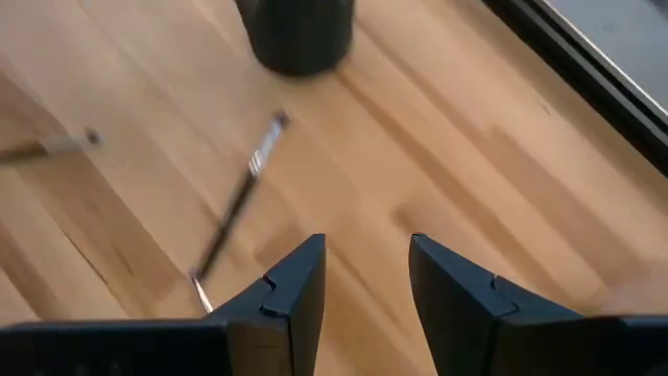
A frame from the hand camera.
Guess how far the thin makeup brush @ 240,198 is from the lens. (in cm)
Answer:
Approx. 24.4 centimetres.
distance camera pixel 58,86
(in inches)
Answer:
Approx. 10.0 inches.
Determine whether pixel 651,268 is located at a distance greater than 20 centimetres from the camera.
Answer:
Yes.
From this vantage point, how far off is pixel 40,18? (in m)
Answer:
Approx. 0.262 metres.
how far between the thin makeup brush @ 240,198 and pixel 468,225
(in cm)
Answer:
Approx. 16.6 centimetres.
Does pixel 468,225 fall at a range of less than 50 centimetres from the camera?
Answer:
Yes.
